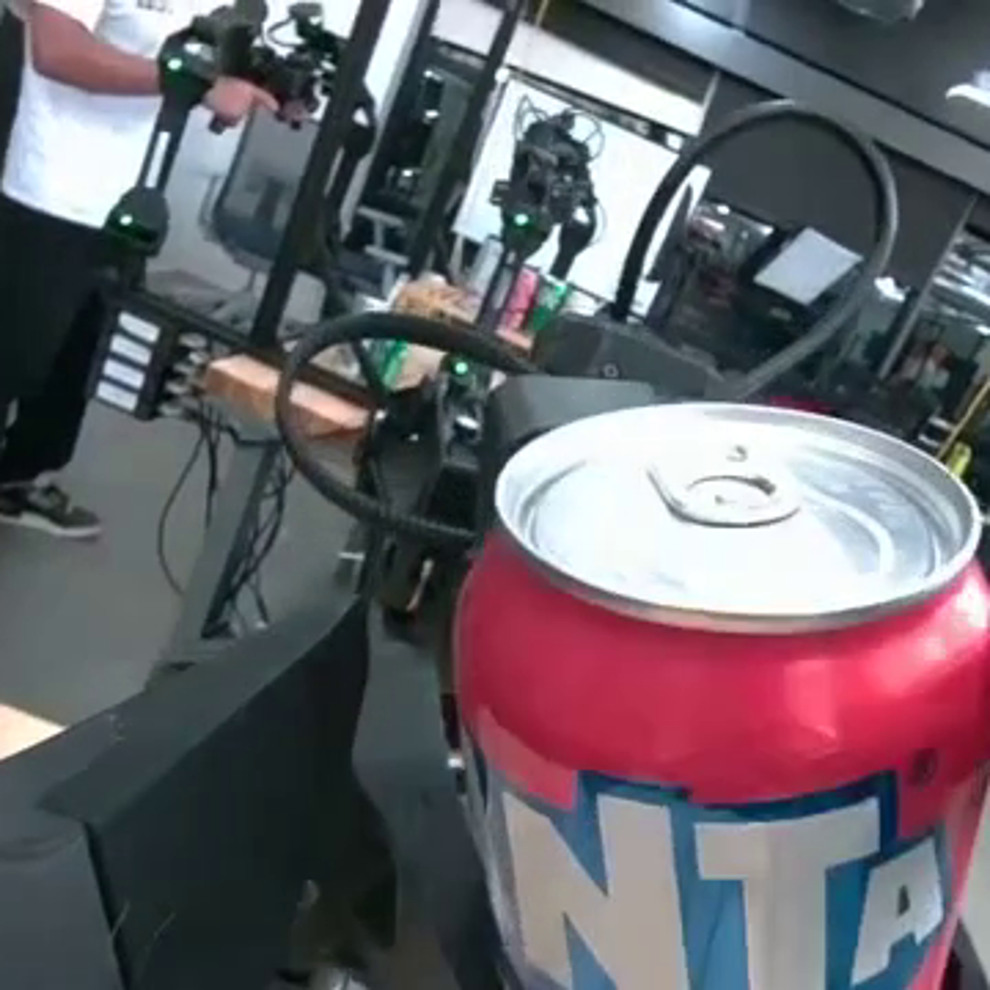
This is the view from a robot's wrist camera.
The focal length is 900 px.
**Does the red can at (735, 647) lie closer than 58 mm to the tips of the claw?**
yes

